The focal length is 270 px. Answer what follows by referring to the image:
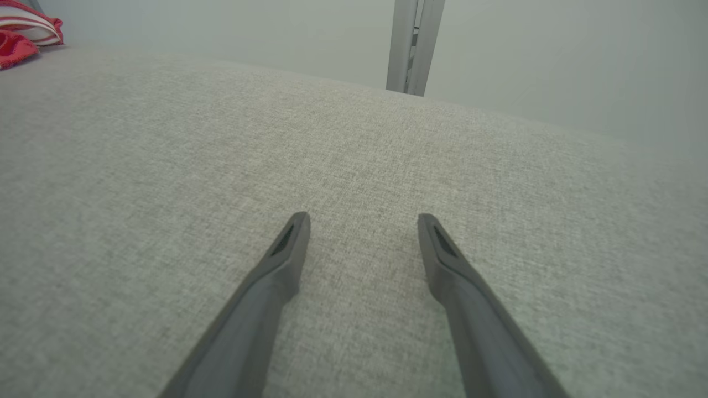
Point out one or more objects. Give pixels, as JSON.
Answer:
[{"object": "garment", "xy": [24, 33]}]

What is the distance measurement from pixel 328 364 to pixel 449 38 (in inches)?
20.28

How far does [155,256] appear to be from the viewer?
0.10m

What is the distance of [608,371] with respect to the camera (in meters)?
0.08

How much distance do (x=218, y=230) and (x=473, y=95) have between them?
516 millimetres

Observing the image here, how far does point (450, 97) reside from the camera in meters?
0.51

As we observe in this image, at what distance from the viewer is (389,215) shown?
11.8cm

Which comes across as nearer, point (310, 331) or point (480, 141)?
point (310, 331)

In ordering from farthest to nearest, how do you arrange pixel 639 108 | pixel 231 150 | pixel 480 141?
1. pixel 639 108
2. pixel 480 141
3. pixel 231 150

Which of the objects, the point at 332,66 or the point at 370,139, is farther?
the point at 332,66

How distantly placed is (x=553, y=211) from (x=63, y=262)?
20.5 cm

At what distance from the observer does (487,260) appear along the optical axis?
0.343 ft

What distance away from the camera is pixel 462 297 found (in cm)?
7.1

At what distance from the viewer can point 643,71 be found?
385 mm

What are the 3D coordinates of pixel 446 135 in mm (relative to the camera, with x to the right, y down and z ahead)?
(60, -40, 174)

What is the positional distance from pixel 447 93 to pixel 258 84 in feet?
1.31

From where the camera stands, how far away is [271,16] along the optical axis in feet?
1.69

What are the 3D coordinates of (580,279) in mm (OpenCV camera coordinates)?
(86, 31, 101)
